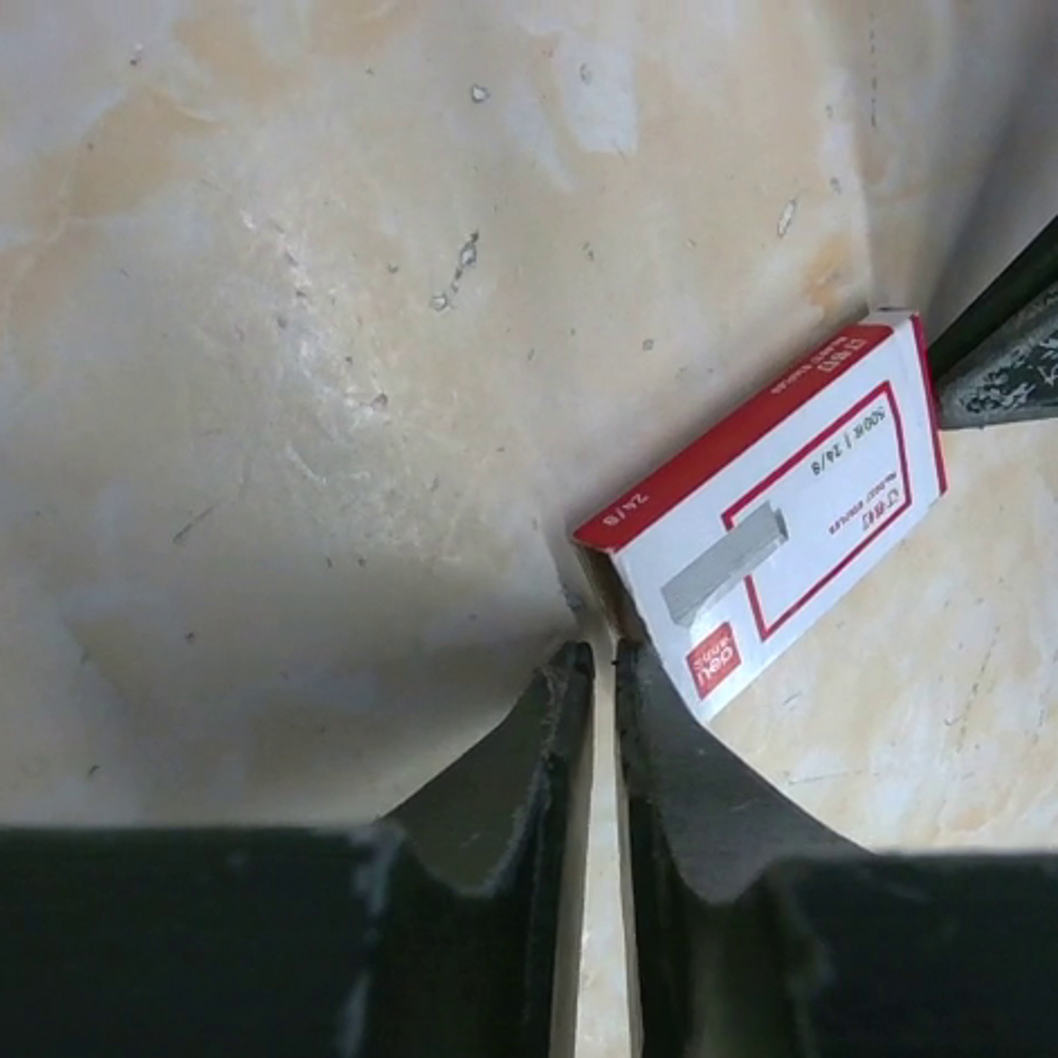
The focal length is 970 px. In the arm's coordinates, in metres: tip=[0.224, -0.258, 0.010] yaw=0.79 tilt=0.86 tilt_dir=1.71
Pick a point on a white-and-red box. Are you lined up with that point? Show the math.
White-and-red box: pixel (737, 540)
Where the gripper would land if lowered straight down: (578, 655)
Error right in the picture ≈ 0.022 m
Error up in the picture ≈ 0.018 m
Picture right, in the arm's axes = (cos(yaw), sin(yaw)) = (cos(0.79), sin(0.79)) = (0.704, 0.710)
Picture up, in the arm's axes = (-sin(yaw), cos(yaw)) = (-0.710, 0.704)
Move = error right × picture right + error up × picture up = 0.022 × (0.704, 0.710) + 0.018 × (-0.710, 0.704) = (0.003, 0.028) m
New position = tip + move = (0.224, -0.258) + (0.003, 0.028) = (0.227, -0.230) m
Length of the move = √(0.003² + 0.028²) = 0.028 m
Lined up (within 0.02 m)? 0.028 ≥ 0.02, so no
